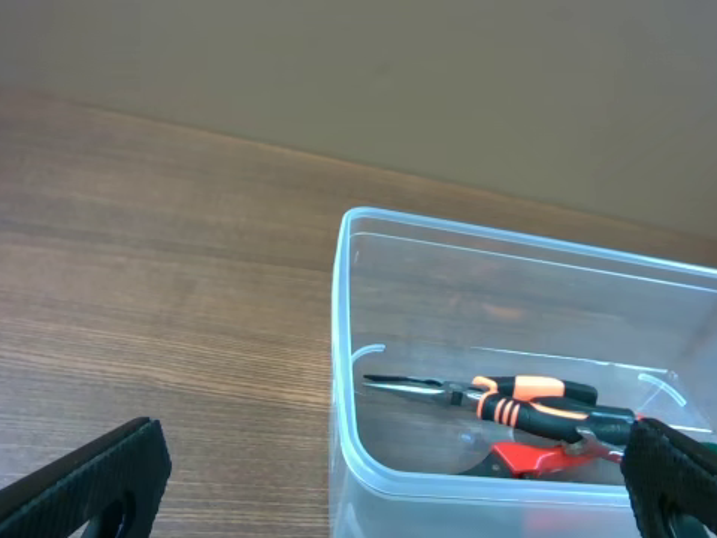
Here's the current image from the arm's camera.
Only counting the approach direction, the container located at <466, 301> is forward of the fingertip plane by 23.0 cm.
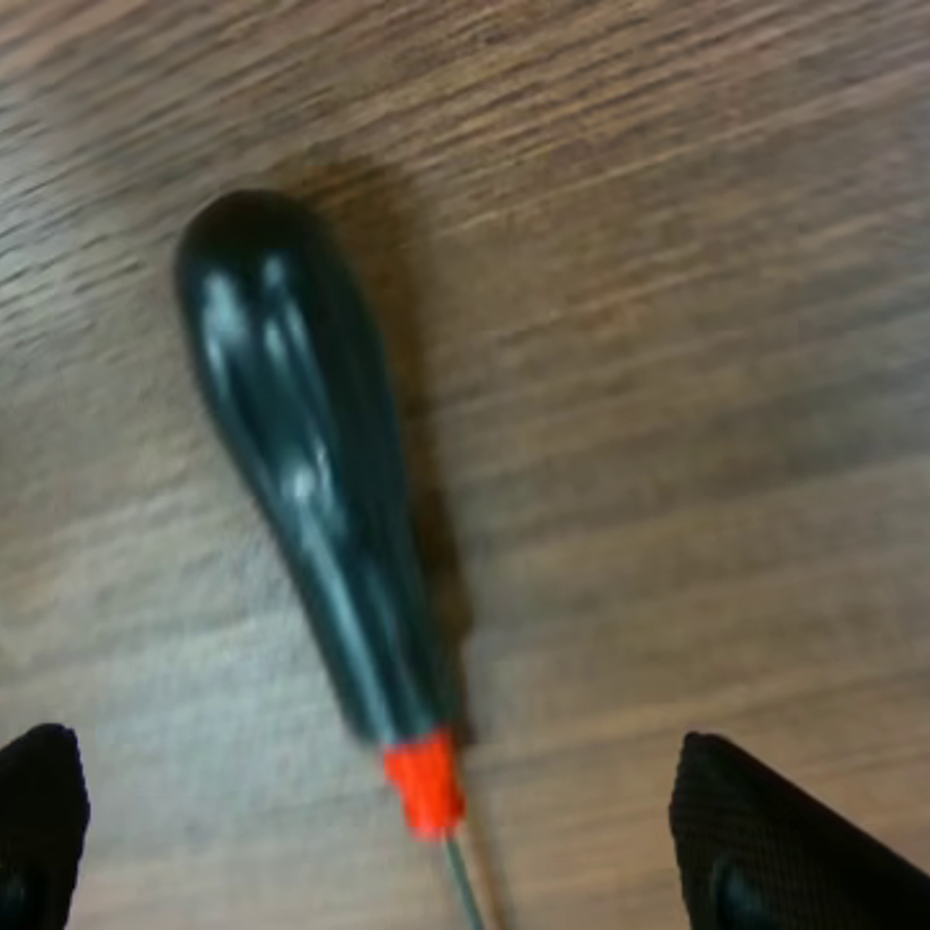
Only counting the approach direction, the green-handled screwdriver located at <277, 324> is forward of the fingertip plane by 1.9 cm.
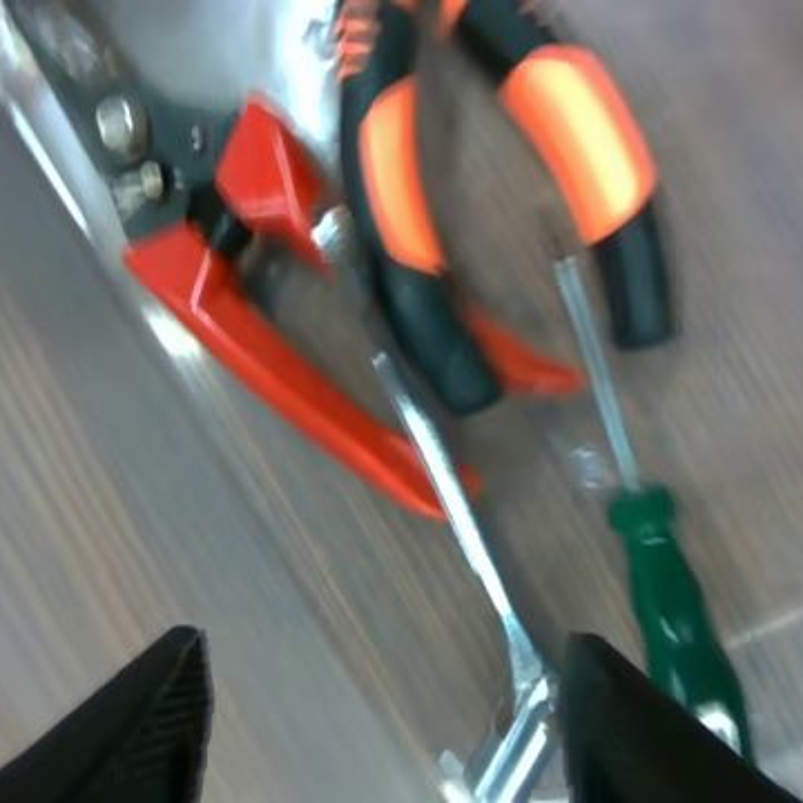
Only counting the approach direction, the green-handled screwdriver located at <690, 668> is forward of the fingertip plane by 4.5 cm.
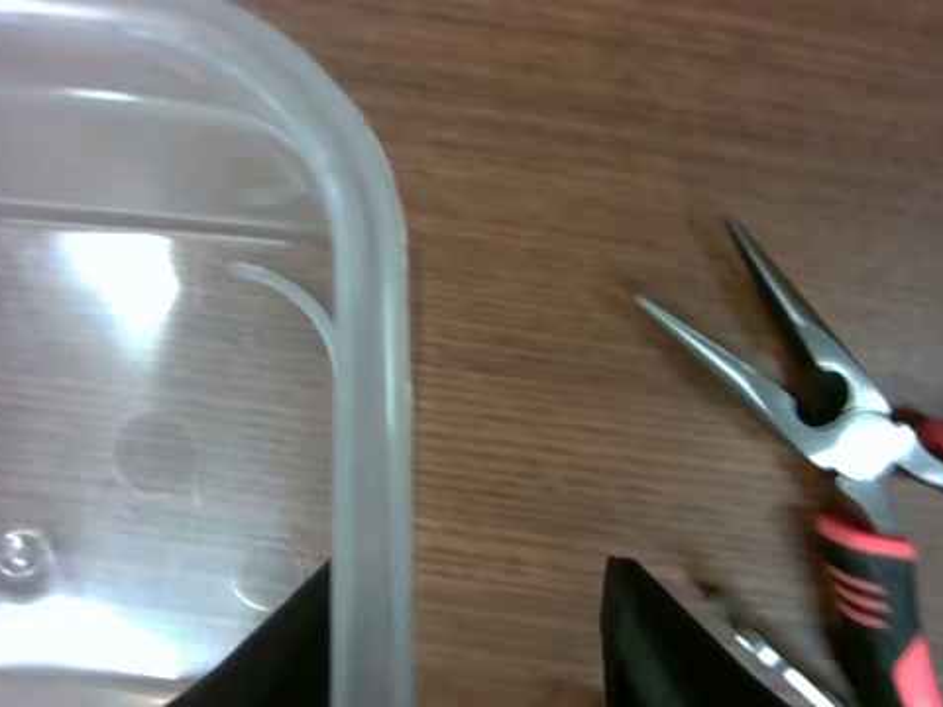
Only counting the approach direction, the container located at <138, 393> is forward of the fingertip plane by 5.9 cm.
